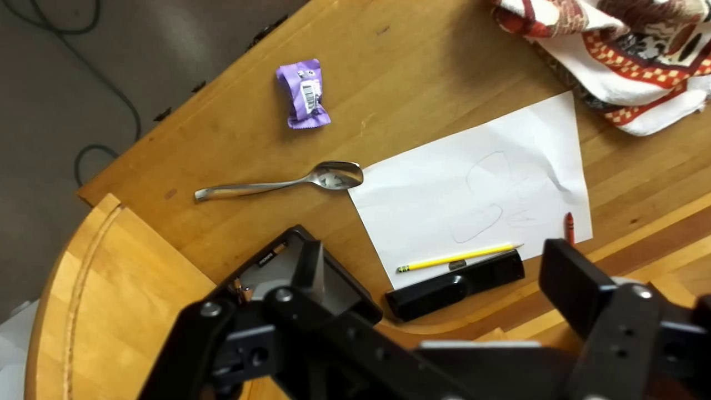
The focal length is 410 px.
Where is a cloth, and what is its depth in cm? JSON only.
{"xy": [639, 66], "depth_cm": 42.8}
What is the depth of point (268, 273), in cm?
55.5
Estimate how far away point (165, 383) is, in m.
0.08
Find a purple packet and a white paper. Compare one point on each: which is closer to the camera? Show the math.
Purple packet: at (306, 95), depth ≈ 42.6 cm
White paper: at (428, 189), depth ≈ 51.4 cm
Depths: 42.6 < 51.4
Closer: purple packet
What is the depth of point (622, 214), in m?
0.55
